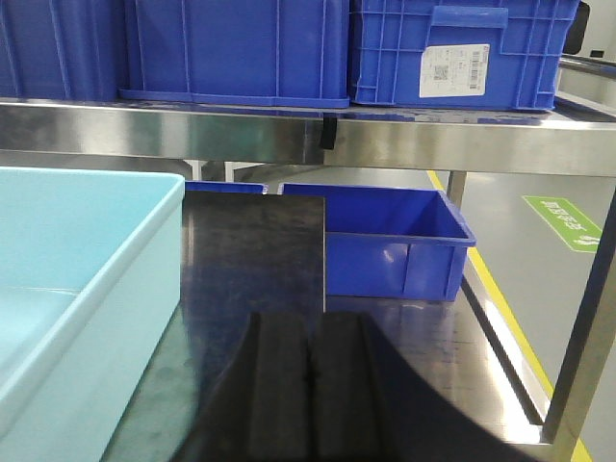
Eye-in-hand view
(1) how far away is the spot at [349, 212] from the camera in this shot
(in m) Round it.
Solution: Roughly 1.39m.
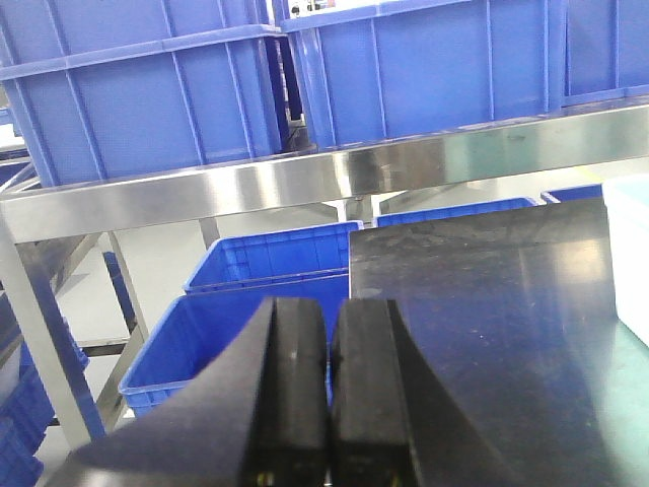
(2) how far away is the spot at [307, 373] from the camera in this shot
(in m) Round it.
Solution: Roughly 0.09m.
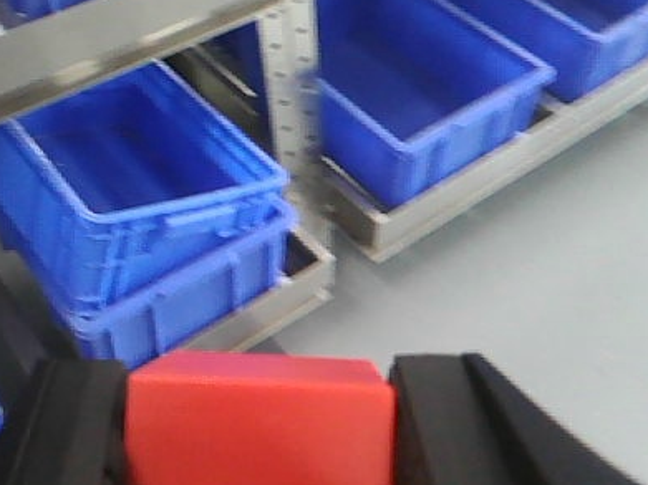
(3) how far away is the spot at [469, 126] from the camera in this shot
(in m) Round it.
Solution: Roughly 1.36m.
